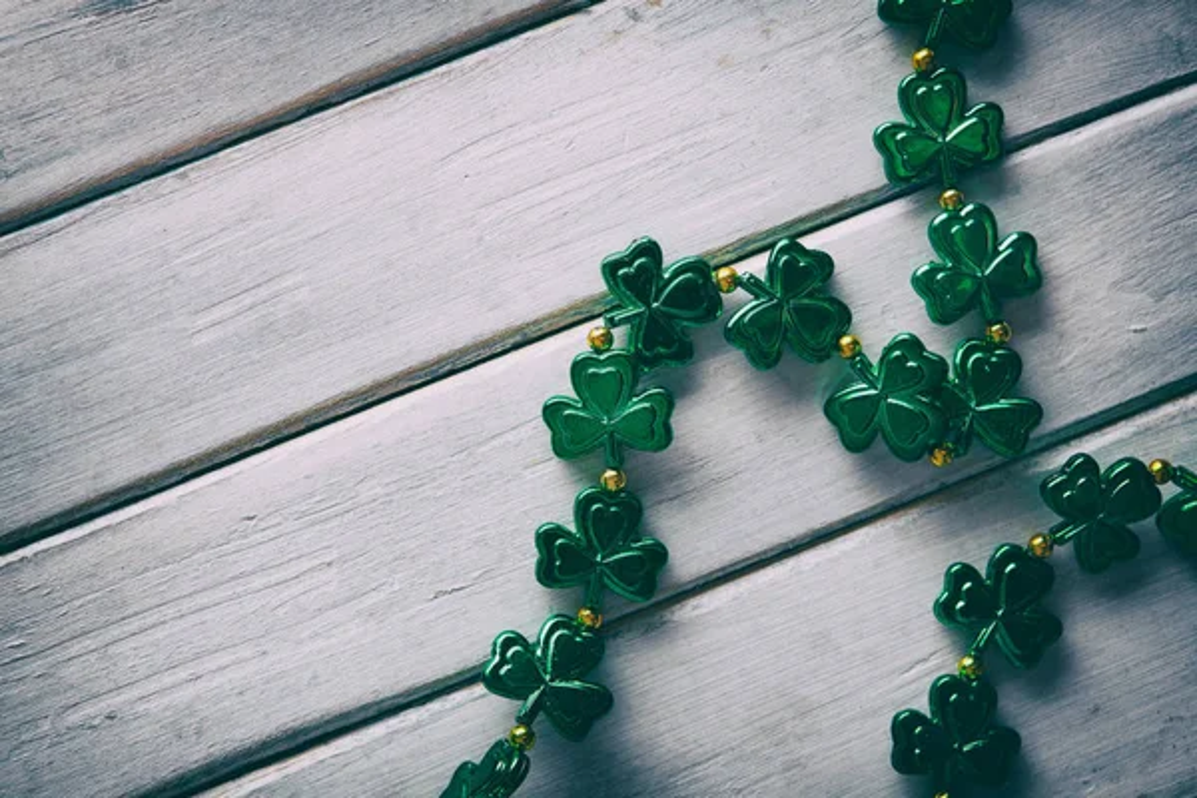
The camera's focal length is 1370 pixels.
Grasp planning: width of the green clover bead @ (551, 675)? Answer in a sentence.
The real-world width of the green clover bead @ (551, 675) is close to 2.5 cm.

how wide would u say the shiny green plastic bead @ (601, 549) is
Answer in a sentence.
The width of the shiny green plastic bead @ (601, 549) is 2.5 cm.

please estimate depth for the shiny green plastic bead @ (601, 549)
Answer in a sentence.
Relative to the camera, the shiny green plastic bead @ (601, 549) sits at a depth of 26.2 cm.

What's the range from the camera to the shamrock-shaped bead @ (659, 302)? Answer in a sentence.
Looking through the camera, the shamrock-shaped bead @ (659, 302) is about 25.9 cm away.

